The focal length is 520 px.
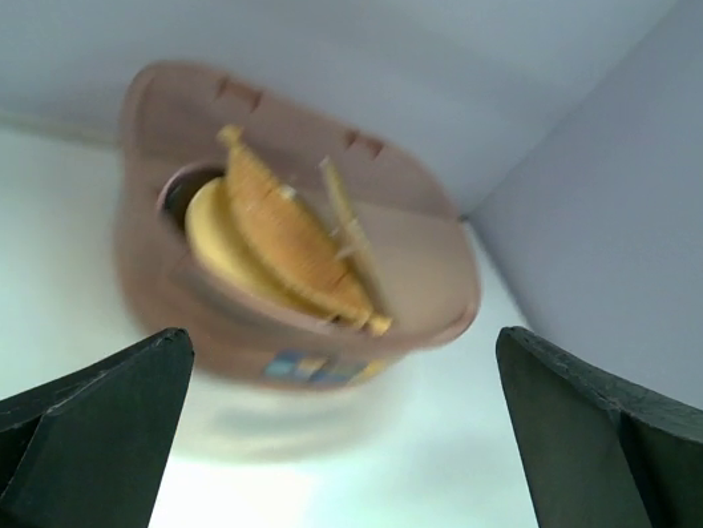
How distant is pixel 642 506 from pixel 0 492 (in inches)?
3.62

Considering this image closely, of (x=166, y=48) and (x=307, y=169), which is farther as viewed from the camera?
(x=307, y=169)

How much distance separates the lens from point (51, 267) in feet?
1.687

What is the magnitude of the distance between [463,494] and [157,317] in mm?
404

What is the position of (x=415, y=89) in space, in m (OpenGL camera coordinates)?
(0.094, 0.254, -0.765)

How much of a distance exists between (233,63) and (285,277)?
27.7 centimetres

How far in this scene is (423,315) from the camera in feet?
2.024

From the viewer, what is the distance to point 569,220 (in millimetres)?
901

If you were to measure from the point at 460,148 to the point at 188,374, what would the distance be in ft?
2.685

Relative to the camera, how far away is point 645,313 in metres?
0.788

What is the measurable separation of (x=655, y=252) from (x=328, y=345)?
1.918 ft

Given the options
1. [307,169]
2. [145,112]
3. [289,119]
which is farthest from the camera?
[307,169]

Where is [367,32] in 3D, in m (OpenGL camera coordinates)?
(0.021, 0.294, -0.667)

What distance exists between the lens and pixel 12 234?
0.515m

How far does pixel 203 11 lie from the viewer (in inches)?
22.84

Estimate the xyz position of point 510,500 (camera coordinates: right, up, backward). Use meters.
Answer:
(0.202, -0.299, -0.641)

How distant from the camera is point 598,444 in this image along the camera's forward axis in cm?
8.6

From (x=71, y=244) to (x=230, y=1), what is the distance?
31.3 cm

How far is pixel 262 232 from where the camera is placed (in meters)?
0.602

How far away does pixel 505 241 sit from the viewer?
1.003 metres

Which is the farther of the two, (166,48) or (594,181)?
(594,181)

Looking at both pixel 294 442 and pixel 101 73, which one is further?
pixel 101 73

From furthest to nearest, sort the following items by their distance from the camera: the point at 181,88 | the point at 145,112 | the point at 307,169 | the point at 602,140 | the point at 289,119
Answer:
the point at 602,140
the point at 307,169
the point at 289,119
the point at 181,88
the point at 145,112
